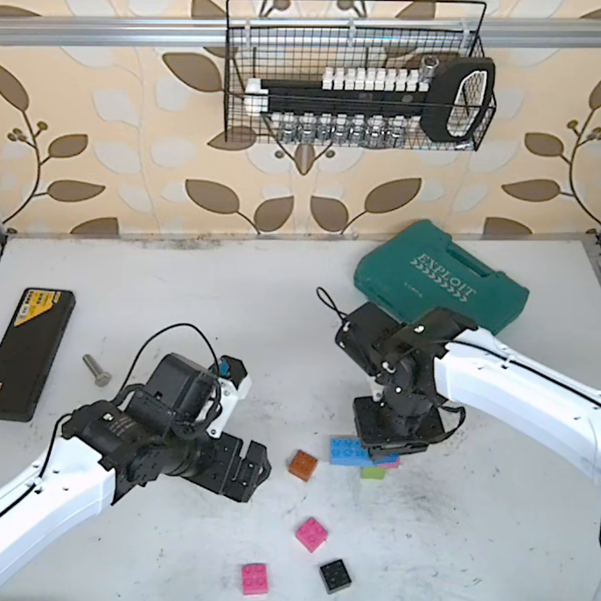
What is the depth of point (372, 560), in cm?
85.8
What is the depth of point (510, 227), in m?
1.25
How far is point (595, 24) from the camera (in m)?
0.92
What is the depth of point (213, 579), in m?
0.84
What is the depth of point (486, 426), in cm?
98.1
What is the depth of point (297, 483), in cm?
92.2
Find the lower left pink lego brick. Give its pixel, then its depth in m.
(256, 577), 0.825 m
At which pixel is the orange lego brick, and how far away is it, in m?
(302, 464), 0.930 m
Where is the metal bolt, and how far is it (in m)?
(103, 379), 1.027 m
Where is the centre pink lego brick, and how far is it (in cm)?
(311, 534), 87.0 cm
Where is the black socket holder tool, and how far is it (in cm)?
(452, 99), 84.9 cm
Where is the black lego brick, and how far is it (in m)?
(334, 574), 0.828 m
